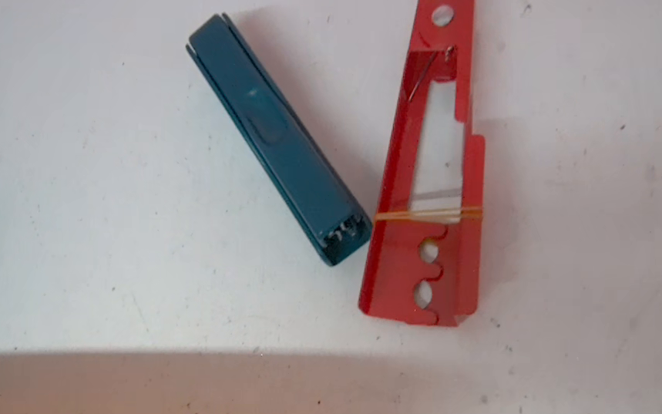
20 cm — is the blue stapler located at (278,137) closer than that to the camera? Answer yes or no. No.
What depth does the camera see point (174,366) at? Point (174,366) lies at roughly 25.2 cm from the camera.
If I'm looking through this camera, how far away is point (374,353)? The distance from the camera to point (374,353) is 22.8 cm.
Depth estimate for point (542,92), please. The camera sees point (542,92) at a depth of 25.7 cm.
